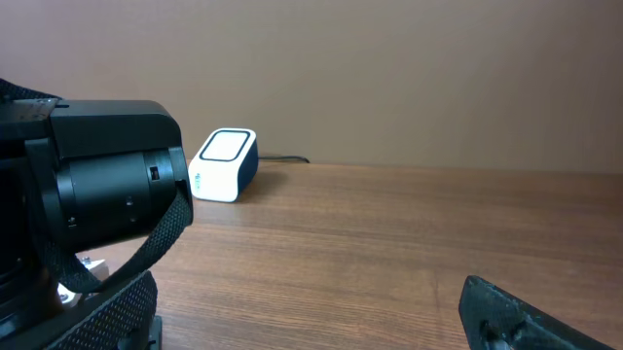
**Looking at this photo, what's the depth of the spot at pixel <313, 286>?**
Approx. 13.5 inches.

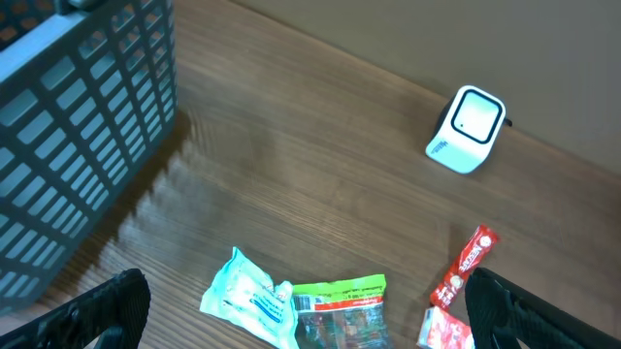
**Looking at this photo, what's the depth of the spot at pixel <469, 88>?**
Approx. 21.0 inches.

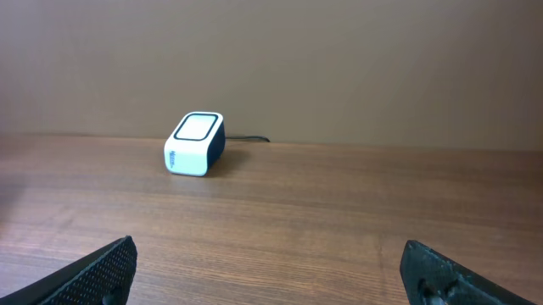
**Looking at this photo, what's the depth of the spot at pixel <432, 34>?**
Approx. 19.3 inches.

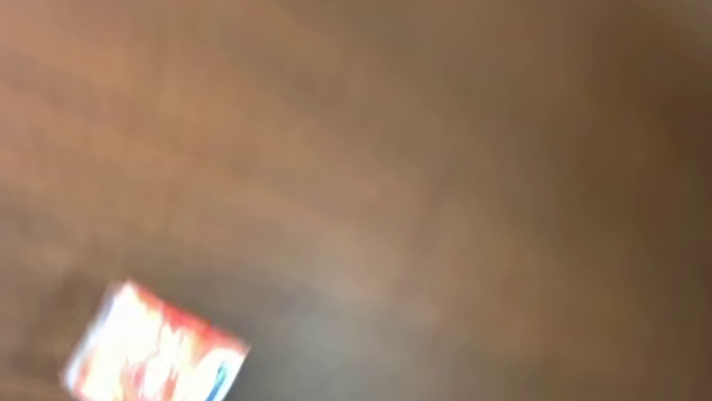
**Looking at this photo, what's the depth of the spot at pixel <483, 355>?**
Approx. 17.3 inches.

